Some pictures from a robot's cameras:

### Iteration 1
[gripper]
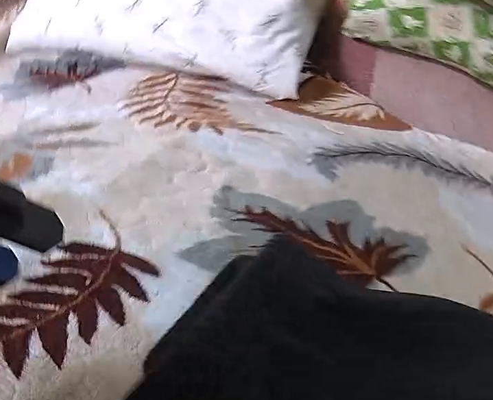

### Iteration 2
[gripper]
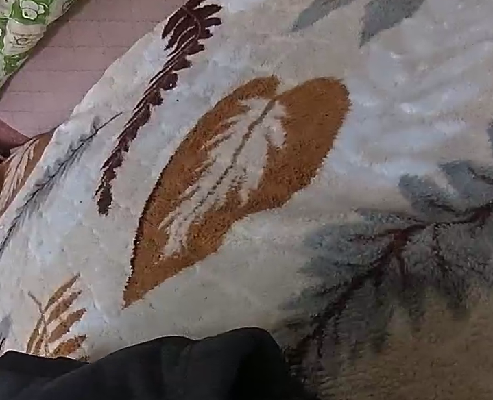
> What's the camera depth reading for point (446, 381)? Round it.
About 12 cm.
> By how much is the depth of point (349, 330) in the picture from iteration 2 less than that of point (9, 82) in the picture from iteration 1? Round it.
32 cm.
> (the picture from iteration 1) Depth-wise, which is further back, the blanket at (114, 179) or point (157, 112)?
Point (157, 112).
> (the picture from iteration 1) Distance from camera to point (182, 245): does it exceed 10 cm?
Yes.
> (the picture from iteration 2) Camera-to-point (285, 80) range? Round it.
About 24 cm.
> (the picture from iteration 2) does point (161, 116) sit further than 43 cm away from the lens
No.
